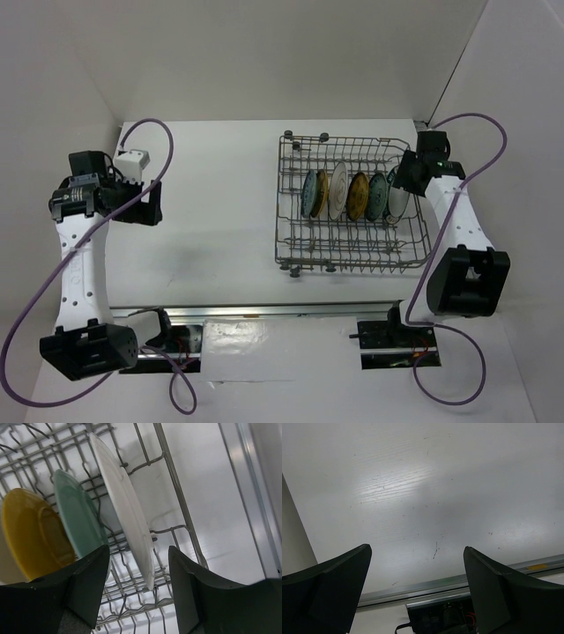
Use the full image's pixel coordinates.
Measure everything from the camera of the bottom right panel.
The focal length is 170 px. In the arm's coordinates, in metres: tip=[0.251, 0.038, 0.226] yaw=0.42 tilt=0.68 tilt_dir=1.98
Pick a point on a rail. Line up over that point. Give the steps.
Rail: pixel (436, 584)
Spot straight below the gripper: (419, 517)
Offset right in the picture ≈ 0.039 m
Offset up in the picture ≈ -0.155 m
Picture right, in the arm's axes = (cos(yaw), sin(yaw)) = (cos(0.42), sin(0.42)) = (0.913, 0.408)
Picture up, in the arm's axes = (-sin(yaw), cos(yaw)) = (-0.408, 0.913)
Move = offset right × picture right + offset up × picture up = 0.039 × (0.913, 0.408) + (-0.155) × (-0.408, 0.913) = (0.099, -0.126) m
Goal = tip + move = (0.251, 0.038) + (0.099, -0.126) = (0.350, -0.088) m
Distance to move = √(0.099² + (-0.126)²) = 0.160 m
Lined up to begin with (within 0.02 m)? 0.160 ≥ 0.02, so no
